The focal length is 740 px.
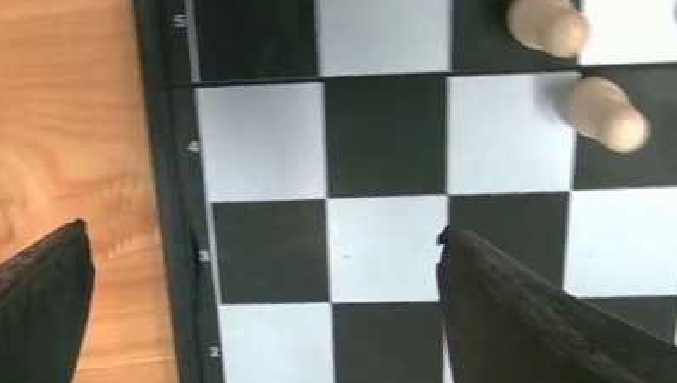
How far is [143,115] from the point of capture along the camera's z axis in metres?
0.235

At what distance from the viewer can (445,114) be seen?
0.215 m

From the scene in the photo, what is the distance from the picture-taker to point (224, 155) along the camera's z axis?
0.718ft

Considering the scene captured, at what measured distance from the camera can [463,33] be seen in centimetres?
20.6

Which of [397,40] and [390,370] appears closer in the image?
[397,40]

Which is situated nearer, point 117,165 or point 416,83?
point 416,83

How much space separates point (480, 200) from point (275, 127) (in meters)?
0.064

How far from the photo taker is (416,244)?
23.0 centimetres

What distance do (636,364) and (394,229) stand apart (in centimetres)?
14.3

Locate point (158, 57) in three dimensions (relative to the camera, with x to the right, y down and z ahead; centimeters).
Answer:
(-5.1, -3.8, 20.7)

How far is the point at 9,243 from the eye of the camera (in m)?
0.251

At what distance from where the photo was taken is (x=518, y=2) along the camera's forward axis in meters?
0.201

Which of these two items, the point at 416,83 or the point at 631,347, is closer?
the point at 631,347

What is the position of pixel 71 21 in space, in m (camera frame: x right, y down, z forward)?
(-0.083, -0.053, 0.223)

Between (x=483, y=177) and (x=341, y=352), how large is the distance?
0.241 ft

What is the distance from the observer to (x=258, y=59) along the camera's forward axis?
0.208 meters

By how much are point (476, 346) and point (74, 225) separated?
0.245ft

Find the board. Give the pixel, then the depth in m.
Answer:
[389, 131], 0.217 m
